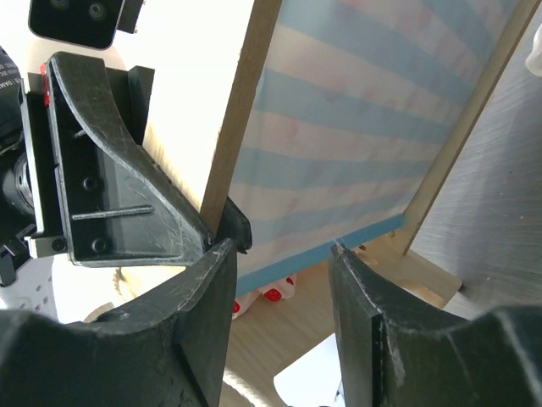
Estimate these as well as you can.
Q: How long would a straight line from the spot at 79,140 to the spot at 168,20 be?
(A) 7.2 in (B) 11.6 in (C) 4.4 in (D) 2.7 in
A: D
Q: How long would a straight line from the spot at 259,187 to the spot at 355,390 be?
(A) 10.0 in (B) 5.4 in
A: B
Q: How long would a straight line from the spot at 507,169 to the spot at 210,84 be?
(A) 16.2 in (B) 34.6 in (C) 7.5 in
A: A
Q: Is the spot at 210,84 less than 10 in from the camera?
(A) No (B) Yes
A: B
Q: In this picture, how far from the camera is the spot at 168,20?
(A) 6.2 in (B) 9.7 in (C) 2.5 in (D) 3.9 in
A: A
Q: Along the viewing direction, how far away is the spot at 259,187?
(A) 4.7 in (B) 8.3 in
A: B
